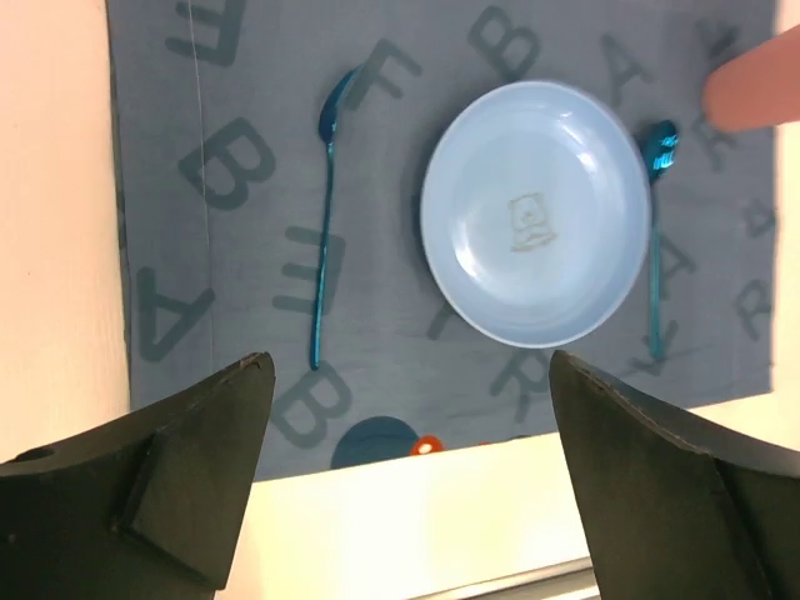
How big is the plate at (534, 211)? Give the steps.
Physical size ~ 19.7 cm
Edge pixels: (535, 81), (535, 346)
Apparent size = 346 - 81 = 265 px
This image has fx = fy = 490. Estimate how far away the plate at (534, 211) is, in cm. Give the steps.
Distance from the camera = focal length * physical size / apparent size = 490 * 19.7 / 265 = 36.4 cm
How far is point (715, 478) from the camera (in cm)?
6.7
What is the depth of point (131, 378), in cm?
30.7
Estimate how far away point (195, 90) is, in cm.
30.7
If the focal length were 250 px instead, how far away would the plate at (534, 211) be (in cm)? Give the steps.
Distance from the camera = focal length * physical size / apparent size = 250 * 19.7 / 265 = 18.6 cm
